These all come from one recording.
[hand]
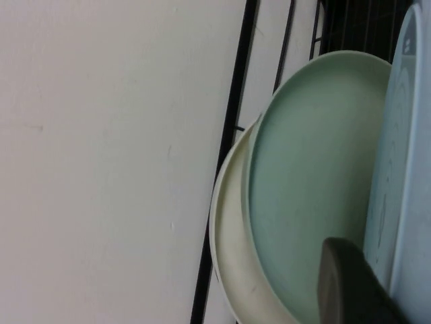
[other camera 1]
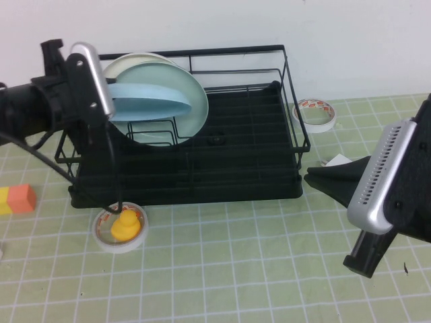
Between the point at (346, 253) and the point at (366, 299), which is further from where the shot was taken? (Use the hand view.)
the point at (346, 253)
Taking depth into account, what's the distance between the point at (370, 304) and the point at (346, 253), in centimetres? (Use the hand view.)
2.3 centimeters
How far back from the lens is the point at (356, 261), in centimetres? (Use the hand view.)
9.7 centimeters
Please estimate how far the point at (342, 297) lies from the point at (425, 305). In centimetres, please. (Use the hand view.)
2.8 centimeters
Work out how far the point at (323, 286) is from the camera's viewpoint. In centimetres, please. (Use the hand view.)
11.0 centimeters
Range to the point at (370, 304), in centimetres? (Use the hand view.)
7.9 centimeters
